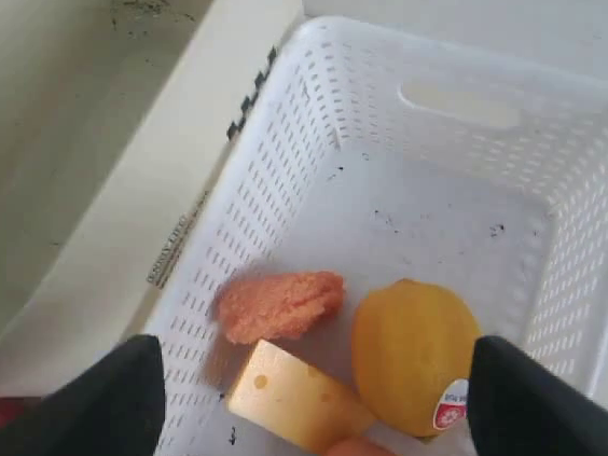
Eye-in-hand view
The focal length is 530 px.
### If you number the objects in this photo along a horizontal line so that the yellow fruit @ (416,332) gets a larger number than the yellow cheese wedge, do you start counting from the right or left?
left

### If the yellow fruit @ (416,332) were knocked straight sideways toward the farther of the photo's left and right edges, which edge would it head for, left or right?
left

